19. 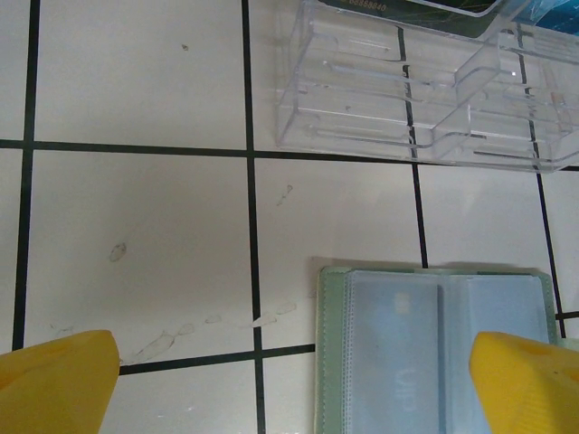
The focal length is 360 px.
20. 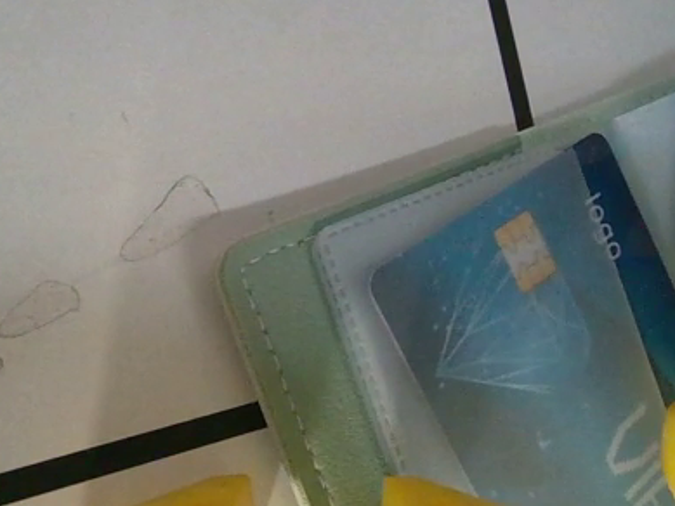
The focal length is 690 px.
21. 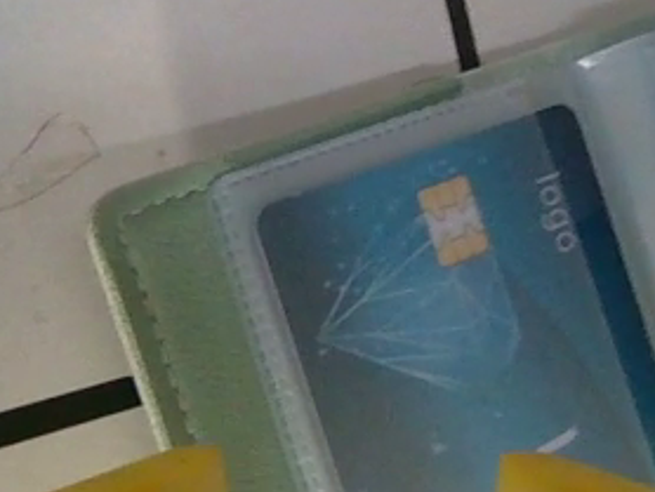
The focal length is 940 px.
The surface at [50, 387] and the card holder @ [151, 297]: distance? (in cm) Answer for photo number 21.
1.5 centimeters.
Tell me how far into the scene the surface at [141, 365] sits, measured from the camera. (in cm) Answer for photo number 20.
9.0 centimeters.
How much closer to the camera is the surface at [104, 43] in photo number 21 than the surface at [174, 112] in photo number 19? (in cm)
6.0 centimeters.
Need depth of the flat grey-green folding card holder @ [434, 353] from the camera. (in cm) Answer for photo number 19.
18.9 centimeters.
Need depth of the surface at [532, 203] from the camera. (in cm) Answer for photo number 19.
23.7 centimeters.
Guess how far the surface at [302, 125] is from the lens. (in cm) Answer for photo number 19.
19.6 centimeters.
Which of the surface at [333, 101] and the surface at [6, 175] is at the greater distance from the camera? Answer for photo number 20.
The surface at [333, 101].
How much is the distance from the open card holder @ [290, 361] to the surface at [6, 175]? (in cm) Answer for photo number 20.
4.5 centimeters.
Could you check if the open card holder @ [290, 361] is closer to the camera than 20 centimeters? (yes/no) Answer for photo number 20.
Yes.
